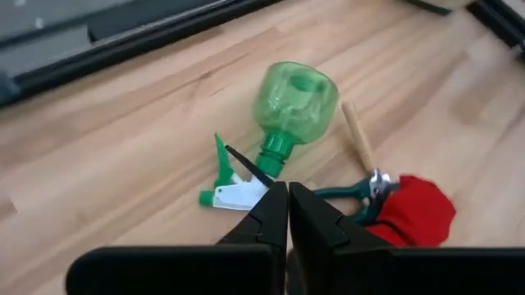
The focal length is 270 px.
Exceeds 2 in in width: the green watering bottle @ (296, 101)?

yes

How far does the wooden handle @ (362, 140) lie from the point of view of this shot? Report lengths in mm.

330 mm

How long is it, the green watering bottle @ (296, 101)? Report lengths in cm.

11.9 cm

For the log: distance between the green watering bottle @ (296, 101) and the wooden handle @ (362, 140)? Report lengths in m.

0.117 m

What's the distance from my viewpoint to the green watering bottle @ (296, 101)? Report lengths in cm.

26.4 cm

